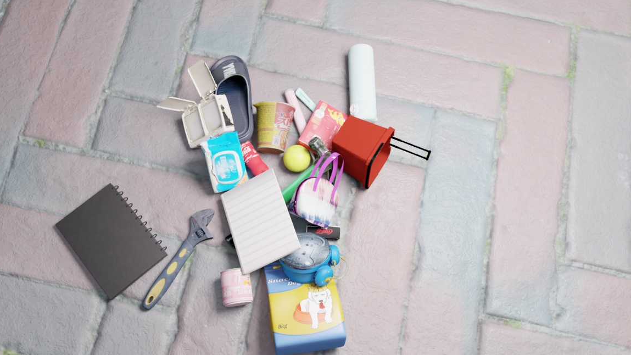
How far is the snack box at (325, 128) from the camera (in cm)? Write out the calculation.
Edge pixels: (333, 106), (309, 150)
Actual size ≈ 12.3 cm
Size in pixels = √((333 − 309)² + (150 − 106)²) = 50 px
Focal length ≈ 500 px
Distance = focal length × actual size ÷ size in pixels = 500 × 12.3 ÷ 50 = 123.0 cm
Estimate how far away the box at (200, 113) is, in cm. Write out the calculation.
Edge pixels: (193, 64), (234, 131)
Actual size ≈ 18.3 cm
Size in pixels = √((234 − 193)² + (131 − 64)²) = 79 px
Distance = focal length × actual size ÷ size in pixels = 500 × 18.3 ÷ 79 = 115.8 cm
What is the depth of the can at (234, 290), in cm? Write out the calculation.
Edge pixels: (237, 268), (237, 306)
Actual size ≈ 8.6 cm
Size in pixels = 306 − 268 = 38 px
Distance = focal length × actual size ÷ size in pixels = 500 × 8.6 ÷ 38 = 113.2 cm
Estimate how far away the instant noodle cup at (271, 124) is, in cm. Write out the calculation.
Edge pixels: (274, 101), (274, 153)
Actual size ≈ 12.7 cm
Size in pixels = 153 − 101 = 52 px
Distance = focal length × actual size ÷ size in pixels = 500 × 12.7 ÷ 52 = 122.1 cm
